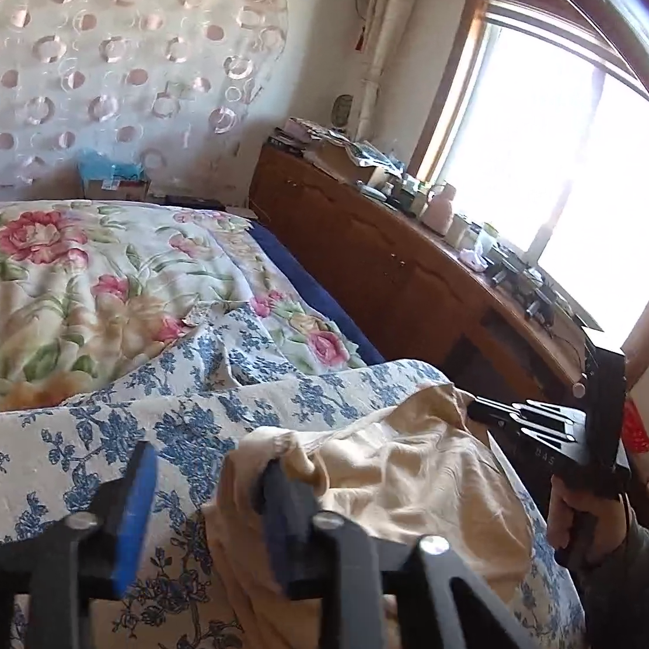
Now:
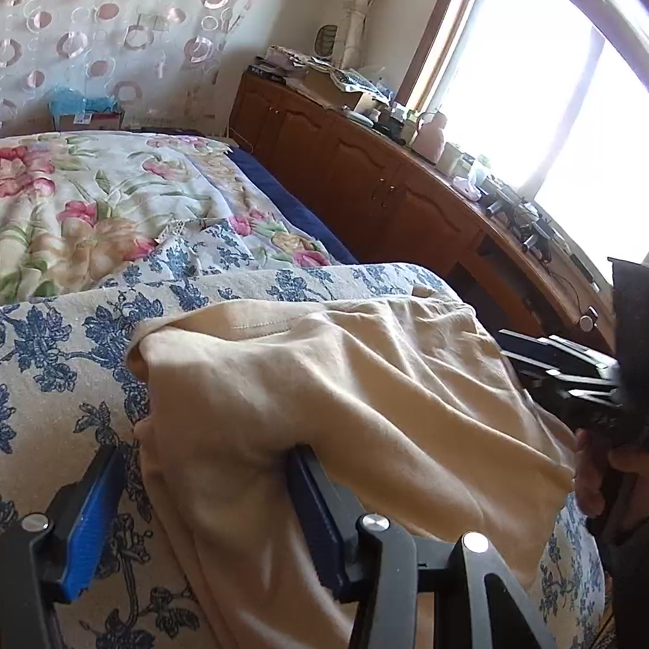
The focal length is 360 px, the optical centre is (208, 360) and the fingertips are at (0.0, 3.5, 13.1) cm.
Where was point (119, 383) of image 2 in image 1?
[185, 476]
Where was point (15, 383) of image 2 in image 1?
[104, 473]
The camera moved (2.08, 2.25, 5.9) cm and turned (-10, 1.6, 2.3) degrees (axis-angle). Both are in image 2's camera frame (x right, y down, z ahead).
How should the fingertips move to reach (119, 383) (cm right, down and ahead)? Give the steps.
Same point in image 1: (185, 476)
Lens distortion: small
Corrected for the turn = (185, 476) rotated by (10, -1.6, -2.3) degrees = (179, 411)
Parallax in x = 179 - 119 = 60 px
Pixels from centre = 179 - 208 = -29 px
Depth = (focal length * move right - pixels from centre * move ahead) / parallax = (360 * 2.08 - (-29) * 5.9) / 60 = (748.8 - (-171.1)) / 60 = 919.9 / 60 = 15.3 cm
Right of the camera = (x - centre x) * depth / focal length = (119 - 208) * 15.3 / 360 = -3.8 cm
Down from the camera = (y - centre y) * depth / focal length = (383 - 360) * 15.3 / 360 = 1.0 cm
From the fingertips = (right, down, depth) - fingertips = (-3.8, 1.0, 15.3) - (0.0, 3.5, 13.1) = (-3.8, -2.5, 2.2) cm
Between the fingers? no
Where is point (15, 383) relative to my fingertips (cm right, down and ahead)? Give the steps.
Same point in image 1: (104, 473)
Lens distortion: too large to triangulate
Depth by eye ~ 13.9 cm
Right of the camera ~ -8.3 cm
Down from the camera ~ 1.0 cm
From the fingertips = (right, down, depth) - fingertips = (-8.3, 1.0, 13.9) - (0.0, 3.5, 13.1) = (-8.3, -2.5, 0.8) cm
Between the fingers? no
